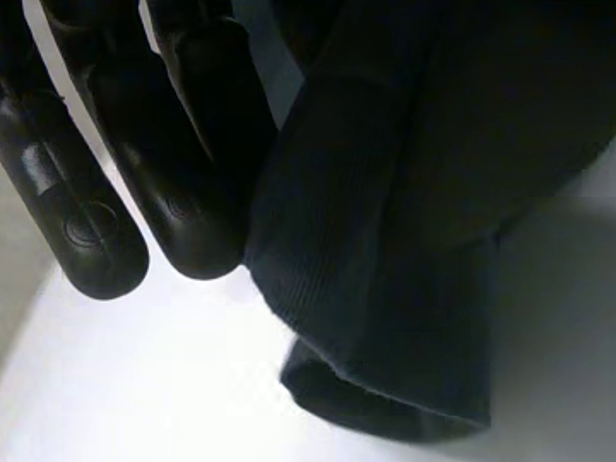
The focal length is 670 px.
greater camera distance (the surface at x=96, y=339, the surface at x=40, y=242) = the surface at x=40, y=242
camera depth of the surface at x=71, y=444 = 48.8 centimetres
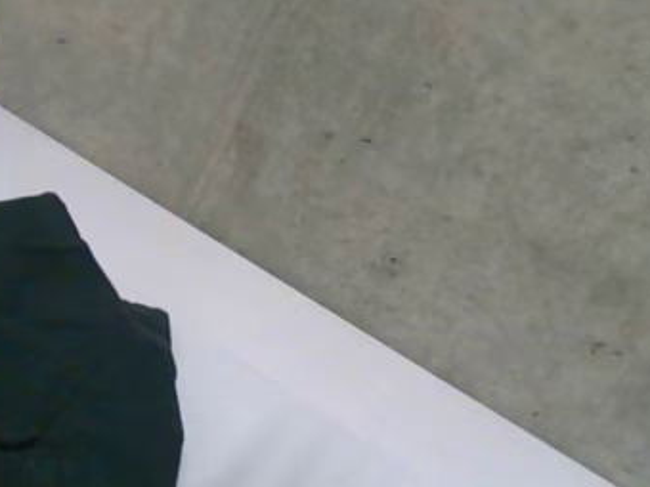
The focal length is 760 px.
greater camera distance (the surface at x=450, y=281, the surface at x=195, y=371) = the surface at x=450, y=281
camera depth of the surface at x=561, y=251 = 68.6 centimetres
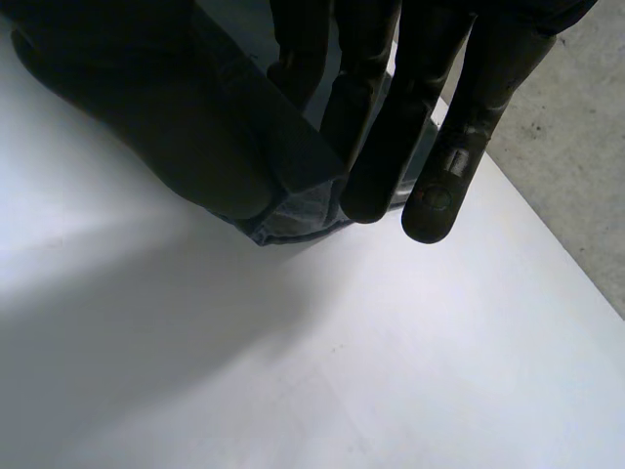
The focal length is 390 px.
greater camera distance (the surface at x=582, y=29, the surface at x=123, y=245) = the surface at x=582, y=29
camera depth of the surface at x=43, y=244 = 15.7 centimetres
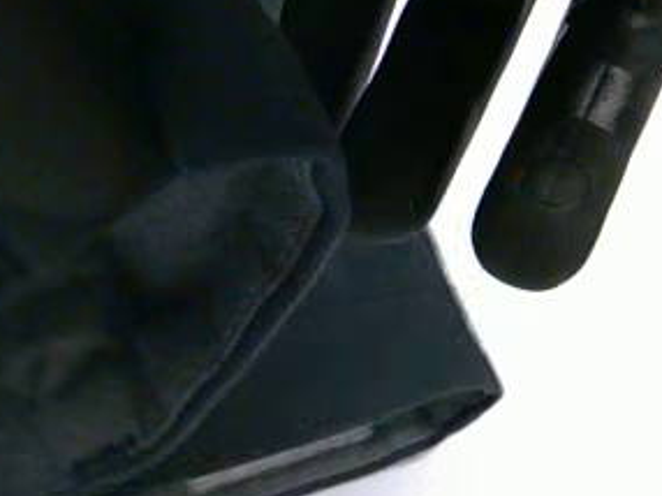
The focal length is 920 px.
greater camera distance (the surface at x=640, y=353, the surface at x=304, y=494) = the surface at x=640, y=353
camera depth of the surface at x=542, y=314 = 40.7 centimetres
